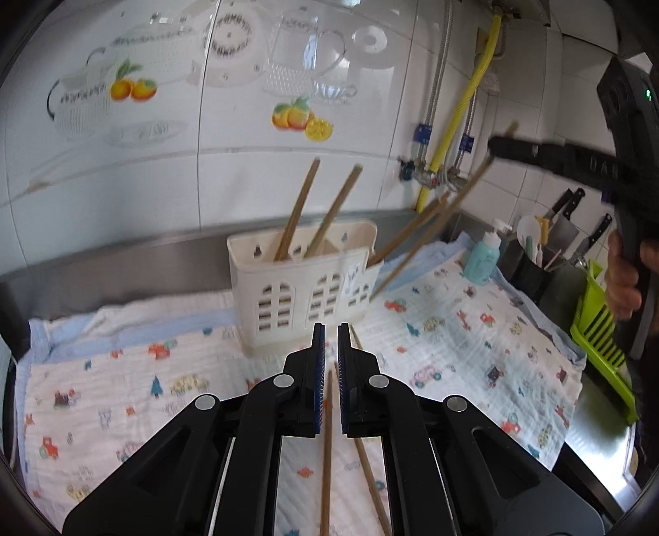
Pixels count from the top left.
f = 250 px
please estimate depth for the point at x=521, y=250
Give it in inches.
20.3
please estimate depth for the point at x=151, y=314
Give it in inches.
11.4
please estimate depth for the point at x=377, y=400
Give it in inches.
2.9
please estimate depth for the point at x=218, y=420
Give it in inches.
2.4
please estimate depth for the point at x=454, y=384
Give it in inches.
11.8
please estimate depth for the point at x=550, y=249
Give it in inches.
19.8
